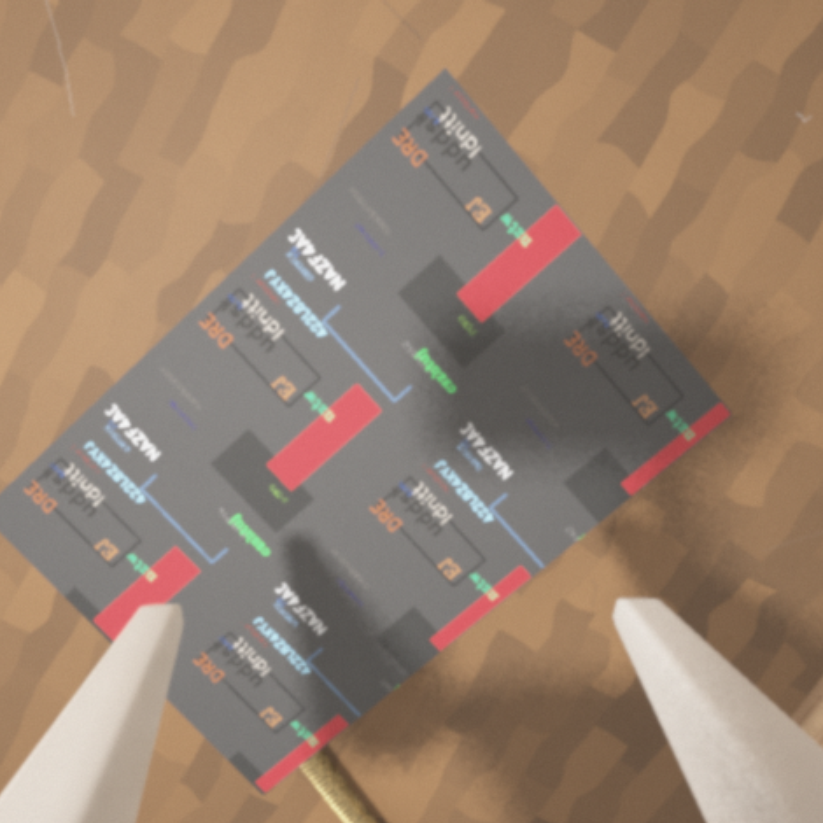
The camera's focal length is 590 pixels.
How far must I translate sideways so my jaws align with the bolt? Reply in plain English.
The left/right gap between the gripper fingers and the bolt measures 0.3 in to the left.
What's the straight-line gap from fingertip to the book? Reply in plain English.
Measured from the fingertips, the book is 3.0 in away.
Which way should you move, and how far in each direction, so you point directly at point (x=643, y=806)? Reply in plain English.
Depth aside, aligning with point (x=643, y=806) needs a move of 4.3 in to the right and 6.1 in down.
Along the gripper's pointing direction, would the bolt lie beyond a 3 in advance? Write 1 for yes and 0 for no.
0
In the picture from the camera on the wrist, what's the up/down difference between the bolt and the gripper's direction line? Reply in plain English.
The gripper's vertical error to the bolt, expressed in its own frame, is 5.6 in down.
